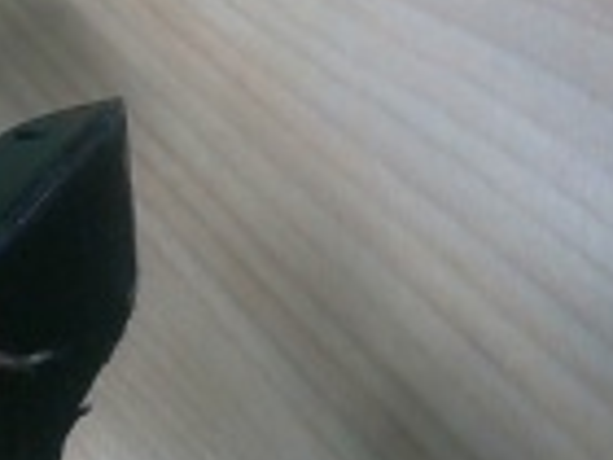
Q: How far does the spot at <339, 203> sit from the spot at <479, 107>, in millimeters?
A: 28 millimeters
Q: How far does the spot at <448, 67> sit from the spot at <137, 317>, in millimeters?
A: 64 millimeters
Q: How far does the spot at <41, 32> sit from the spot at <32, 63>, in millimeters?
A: 7 millimeters
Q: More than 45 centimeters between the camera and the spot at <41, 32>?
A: No
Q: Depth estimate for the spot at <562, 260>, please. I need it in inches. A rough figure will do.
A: 5 inches
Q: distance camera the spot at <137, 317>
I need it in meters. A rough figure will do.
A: 0.15 meters
